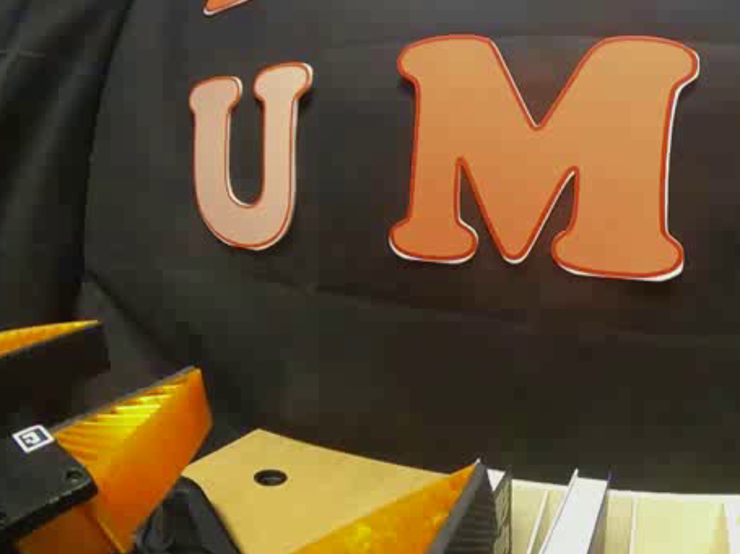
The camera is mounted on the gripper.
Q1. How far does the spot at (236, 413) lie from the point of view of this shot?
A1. 100.2cm

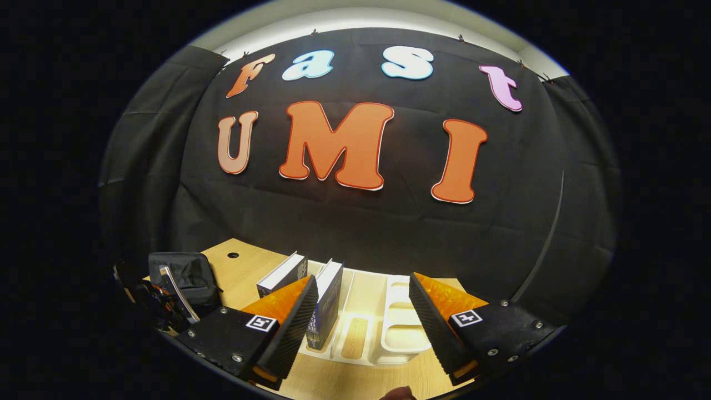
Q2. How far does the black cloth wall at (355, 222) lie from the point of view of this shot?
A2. 59.2cm

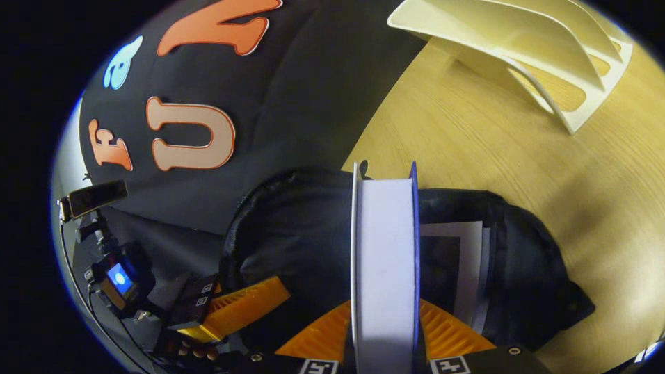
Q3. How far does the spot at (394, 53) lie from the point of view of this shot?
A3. 45.8cm

